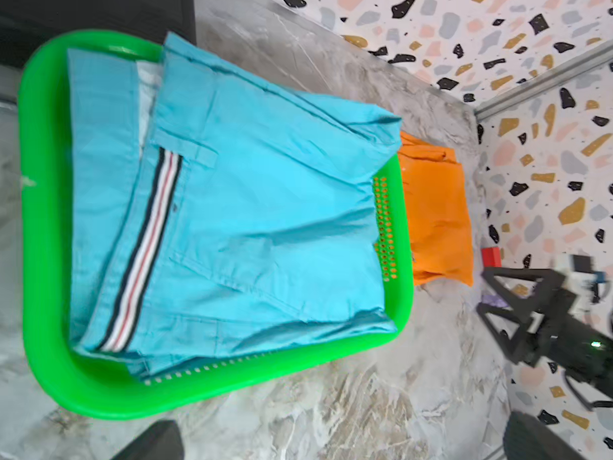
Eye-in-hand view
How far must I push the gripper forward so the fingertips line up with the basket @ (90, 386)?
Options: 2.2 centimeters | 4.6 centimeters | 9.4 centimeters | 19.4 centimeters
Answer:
9.4 centimeters
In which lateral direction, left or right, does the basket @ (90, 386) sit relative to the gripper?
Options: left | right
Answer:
left
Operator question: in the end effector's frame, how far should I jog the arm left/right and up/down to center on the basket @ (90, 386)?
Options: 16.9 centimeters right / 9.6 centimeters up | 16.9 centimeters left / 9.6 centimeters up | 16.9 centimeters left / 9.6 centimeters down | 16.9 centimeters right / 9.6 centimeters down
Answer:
16.9 centimeters left / 9.6 centimeters down
